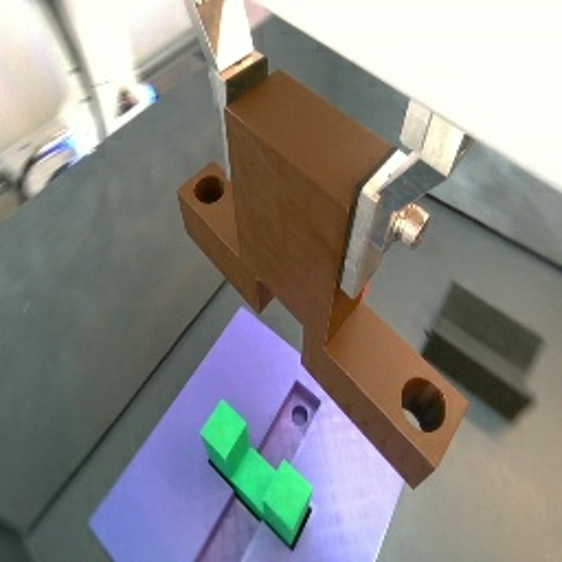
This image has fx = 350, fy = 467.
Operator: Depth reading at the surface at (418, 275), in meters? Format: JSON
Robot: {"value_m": 0.520}
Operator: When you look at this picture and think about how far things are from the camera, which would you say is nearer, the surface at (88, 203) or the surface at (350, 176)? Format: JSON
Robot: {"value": "surface at (350, 176)"}
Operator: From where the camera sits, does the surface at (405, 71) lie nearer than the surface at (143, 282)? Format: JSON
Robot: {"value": true}
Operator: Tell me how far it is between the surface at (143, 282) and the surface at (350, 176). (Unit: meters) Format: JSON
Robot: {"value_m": 0.377}
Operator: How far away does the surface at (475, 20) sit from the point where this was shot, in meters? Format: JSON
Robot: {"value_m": 0.058}
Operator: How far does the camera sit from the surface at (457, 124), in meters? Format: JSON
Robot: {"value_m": 0.069}
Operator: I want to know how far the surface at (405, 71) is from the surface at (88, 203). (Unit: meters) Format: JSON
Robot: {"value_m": 0.419}
